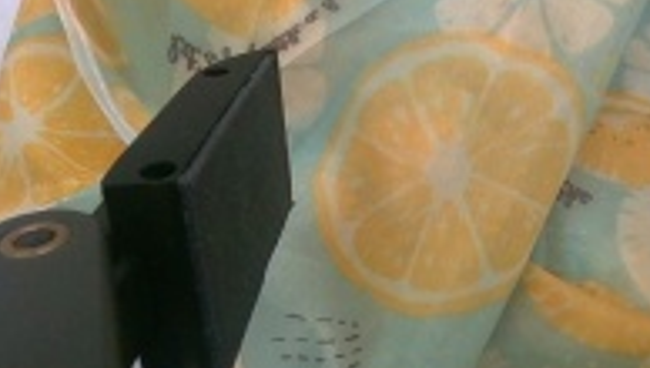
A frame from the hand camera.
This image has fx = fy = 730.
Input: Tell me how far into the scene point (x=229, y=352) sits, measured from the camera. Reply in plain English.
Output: The z-distance from the camera to point (x=229, y=352) is 8.7 cm.
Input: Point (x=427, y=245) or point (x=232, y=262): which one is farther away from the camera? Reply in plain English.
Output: In terms of distance to the camera, between point (x=427, y=245) and point (x=232, y=262) the larger belongs to point (x=427, y=245).
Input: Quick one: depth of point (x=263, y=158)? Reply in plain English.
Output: Along the camera's viewing axis, point (x=263, y=158) is 10.0 cm out.
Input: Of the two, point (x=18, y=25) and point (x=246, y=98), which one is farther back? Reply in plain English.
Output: Out of point (x=18, y=25) and point (x=246, y=98), the one further from the camera is point (x=18, y=25).
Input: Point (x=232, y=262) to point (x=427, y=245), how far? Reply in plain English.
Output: The actual distance between point (x=232, y=262) and point (x=427, y=245) is close to 5.4 cm.
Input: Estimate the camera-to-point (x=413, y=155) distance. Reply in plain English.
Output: From the viewpoint of this photo, point (x=413, y=155) is 13.7 cm away.
